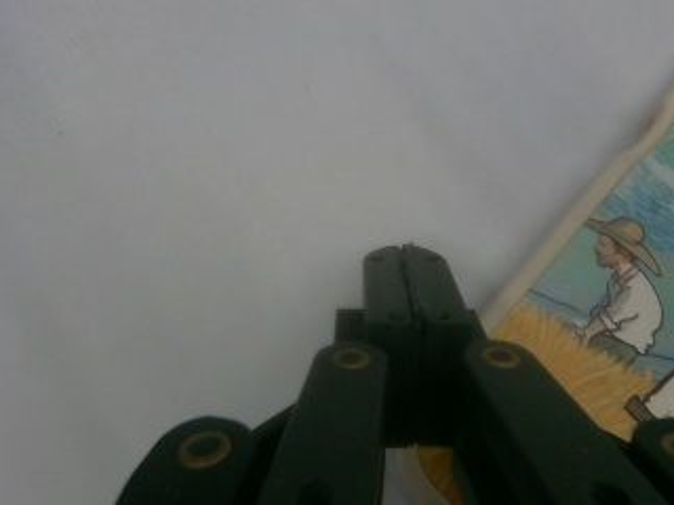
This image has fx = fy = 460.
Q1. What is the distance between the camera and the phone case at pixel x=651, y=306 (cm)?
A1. 8.8 cm

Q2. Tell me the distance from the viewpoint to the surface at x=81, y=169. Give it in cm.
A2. 13.6 cm

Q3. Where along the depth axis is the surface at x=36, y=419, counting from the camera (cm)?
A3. 11.9 cm

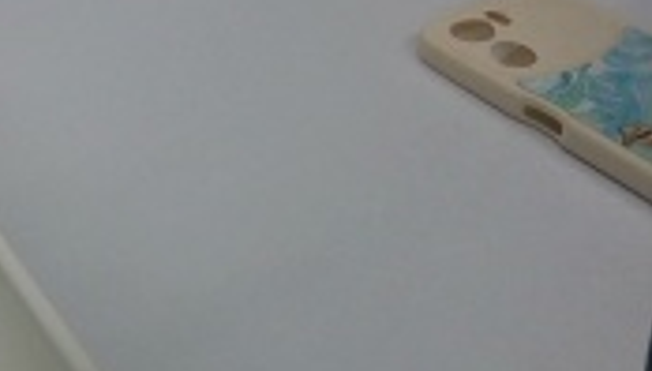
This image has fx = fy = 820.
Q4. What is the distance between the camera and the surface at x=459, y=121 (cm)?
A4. 32.5 cm

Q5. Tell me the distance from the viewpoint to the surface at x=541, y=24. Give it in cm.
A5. 36.1 cm

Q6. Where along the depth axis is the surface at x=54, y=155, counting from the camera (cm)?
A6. 28.6 cm

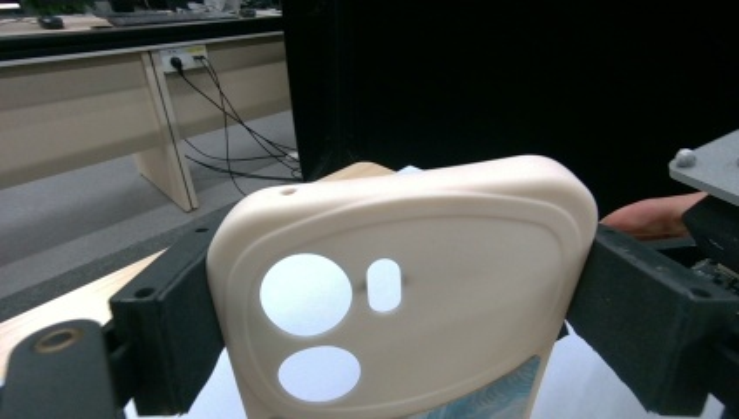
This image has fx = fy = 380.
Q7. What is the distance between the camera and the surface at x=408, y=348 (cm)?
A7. 8.6 cm

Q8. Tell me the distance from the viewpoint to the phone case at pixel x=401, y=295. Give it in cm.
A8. 8.1 cm

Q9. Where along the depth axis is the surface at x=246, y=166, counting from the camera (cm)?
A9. 201.6 cm

